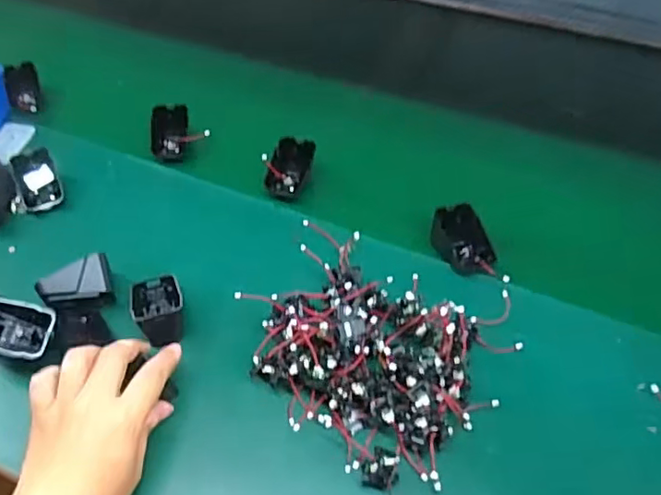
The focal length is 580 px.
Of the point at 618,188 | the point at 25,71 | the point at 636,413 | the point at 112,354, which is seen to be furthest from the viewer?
the point at 618,188

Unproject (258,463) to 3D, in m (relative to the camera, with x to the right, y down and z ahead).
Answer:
(-0.058, 0.169, 0.451)

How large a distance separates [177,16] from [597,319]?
92.9cm

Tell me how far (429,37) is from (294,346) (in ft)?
2.800

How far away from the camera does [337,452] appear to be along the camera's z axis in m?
0.457

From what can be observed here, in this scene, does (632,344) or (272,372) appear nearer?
(272,372)

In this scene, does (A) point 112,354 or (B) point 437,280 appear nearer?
(A) point 112,354

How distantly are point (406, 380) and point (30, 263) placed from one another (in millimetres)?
389

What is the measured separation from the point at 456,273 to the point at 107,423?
1.125ft

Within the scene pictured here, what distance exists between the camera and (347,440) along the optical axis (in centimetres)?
46.1

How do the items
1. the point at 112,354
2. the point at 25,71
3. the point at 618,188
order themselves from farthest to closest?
the point at 618,188 > the point at 25,71 > the point at 112,354

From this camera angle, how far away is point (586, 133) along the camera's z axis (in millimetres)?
1054

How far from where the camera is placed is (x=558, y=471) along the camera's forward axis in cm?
46.7

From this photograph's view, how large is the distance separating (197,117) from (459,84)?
600 mm

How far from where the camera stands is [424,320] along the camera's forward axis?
509 mm

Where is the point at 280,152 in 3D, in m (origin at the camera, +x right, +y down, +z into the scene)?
(-0.058, -0.106, 0.650)

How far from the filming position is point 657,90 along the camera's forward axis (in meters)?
0.957

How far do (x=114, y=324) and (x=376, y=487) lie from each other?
279 mm

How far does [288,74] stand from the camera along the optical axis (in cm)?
80.9

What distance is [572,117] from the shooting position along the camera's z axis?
1070 millimetres

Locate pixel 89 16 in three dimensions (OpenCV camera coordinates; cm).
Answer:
(-46.1, -44.0, 106.9)

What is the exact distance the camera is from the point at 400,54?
1.173 metres
